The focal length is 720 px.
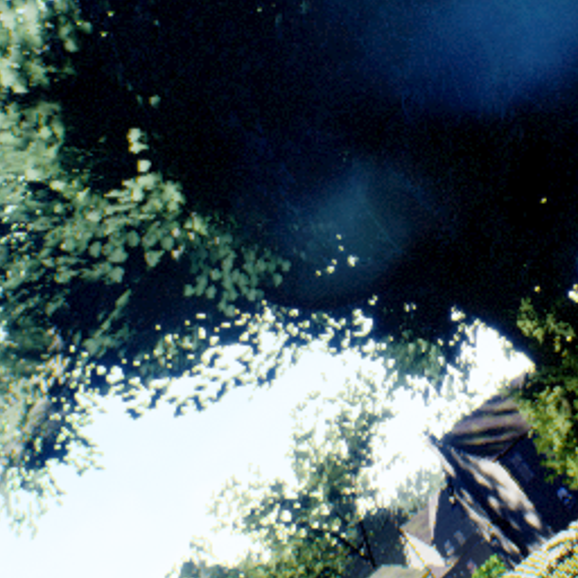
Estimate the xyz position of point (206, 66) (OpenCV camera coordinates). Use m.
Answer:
(-2.82, -7.87, 25.03)

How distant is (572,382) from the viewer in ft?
61.3

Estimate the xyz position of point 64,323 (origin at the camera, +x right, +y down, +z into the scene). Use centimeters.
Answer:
(-875, 89, 3263)

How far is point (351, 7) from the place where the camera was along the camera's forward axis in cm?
2097

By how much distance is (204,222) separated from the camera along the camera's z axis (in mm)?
22318

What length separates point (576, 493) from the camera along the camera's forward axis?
55811mm

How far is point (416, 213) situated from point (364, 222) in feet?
32.2

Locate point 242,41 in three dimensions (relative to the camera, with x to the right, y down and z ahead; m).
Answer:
(-1.63, -8.78, 24.88)

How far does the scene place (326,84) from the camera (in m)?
25.4

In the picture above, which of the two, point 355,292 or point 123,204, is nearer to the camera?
point 123,204

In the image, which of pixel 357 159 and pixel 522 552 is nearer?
pixel 357 159

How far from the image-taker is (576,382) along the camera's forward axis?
58.7 feet

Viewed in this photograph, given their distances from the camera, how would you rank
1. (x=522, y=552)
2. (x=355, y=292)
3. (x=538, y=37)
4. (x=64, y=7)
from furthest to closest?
1. (x=522, y=552)
2. (x=355, y=292)
3. (x=64, y=7)
4. (x=538, y=37)

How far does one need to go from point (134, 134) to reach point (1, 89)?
19.6 feet

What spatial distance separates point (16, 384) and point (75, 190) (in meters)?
11.0

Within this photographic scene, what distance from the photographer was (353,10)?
69.2 ft

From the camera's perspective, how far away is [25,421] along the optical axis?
1257 inches

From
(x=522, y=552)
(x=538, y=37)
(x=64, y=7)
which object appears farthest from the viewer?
(x=522, y=552)

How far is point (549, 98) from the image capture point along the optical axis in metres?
28.8

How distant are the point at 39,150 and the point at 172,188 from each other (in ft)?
14.4

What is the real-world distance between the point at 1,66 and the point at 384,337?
2417 centimetres

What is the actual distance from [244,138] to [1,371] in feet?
61.8

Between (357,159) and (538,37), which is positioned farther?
(357,159)
